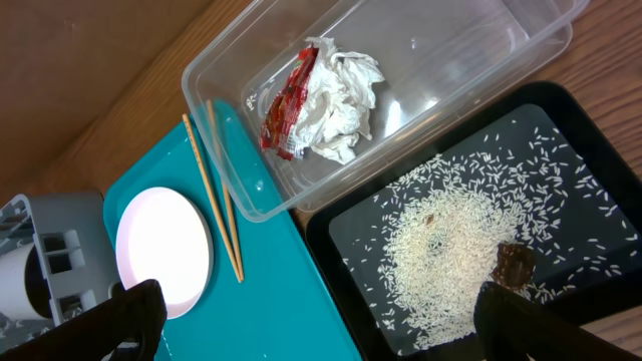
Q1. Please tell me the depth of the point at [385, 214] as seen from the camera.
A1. 35.2 centimeters

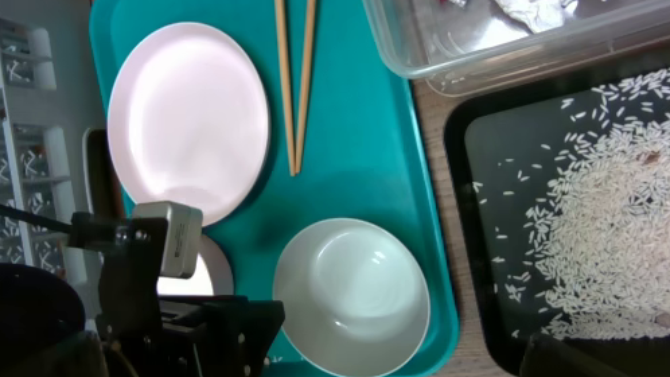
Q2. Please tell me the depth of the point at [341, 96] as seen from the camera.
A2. 35.7 centimeters

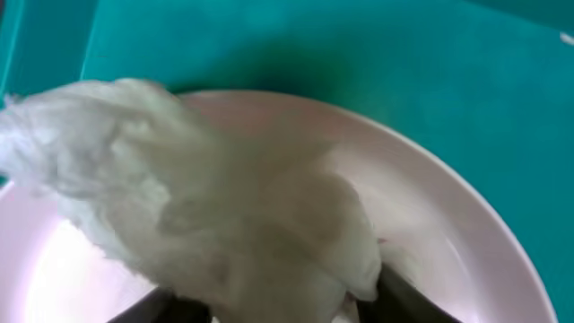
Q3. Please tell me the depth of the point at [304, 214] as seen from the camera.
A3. 7.8 centimeters

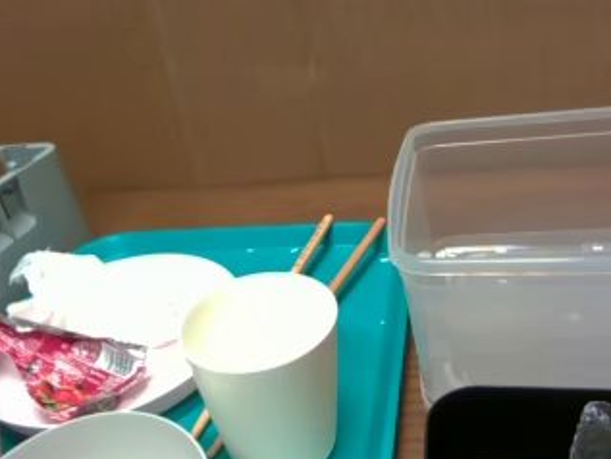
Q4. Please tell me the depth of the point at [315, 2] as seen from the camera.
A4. 56.5 centimeters

